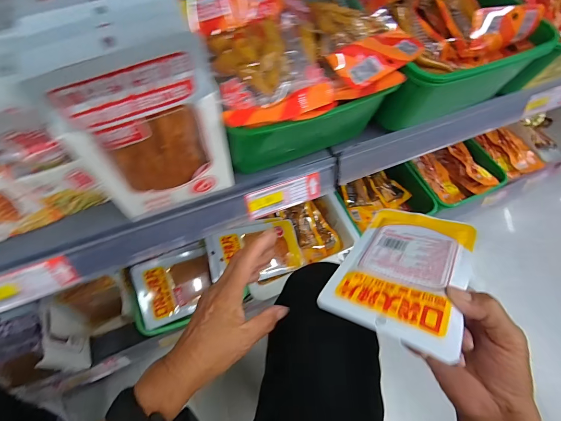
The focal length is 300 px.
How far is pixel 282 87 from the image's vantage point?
0.845ft

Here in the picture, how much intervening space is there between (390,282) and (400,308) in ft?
0.097

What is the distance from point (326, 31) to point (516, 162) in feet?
2.361

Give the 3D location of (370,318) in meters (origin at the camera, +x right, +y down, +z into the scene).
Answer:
(0.072, 0.086, 0.243)

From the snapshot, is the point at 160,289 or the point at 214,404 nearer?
the point at 160,289

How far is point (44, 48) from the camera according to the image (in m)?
0.182

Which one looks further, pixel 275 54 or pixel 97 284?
pixel 97 284

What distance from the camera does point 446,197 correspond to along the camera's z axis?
0.699m

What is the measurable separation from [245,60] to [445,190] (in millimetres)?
619

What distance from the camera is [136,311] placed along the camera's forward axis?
1.722 feet

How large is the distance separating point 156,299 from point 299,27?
479 millimetres

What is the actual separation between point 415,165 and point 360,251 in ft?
1.636

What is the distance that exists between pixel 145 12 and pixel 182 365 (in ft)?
0.954

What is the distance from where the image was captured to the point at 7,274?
284mm

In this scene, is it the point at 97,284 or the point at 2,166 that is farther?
the point at 97,284

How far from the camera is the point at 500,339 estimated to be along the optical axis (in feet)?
0.775

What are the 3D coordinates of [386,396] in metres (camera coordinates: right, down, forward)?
(0.239, 0.419, 0.694)

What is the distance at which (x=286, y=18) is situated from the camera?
0.293 m

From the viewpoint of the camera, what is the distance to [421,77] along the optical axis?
30.6 cm

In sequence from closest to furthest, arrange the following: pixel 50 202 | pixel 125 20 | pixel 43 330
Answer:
pixel 125 20
pixel 50 202
pixel 43 330

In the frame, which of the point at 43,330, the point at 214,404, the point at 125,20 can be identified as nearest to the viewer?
the point at 125,20

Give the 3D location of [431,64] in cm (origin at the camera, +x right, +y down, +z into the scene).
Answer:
(17.6, -17.1, 34.4)

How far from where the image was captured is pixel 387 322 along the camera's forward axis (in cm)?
23.9
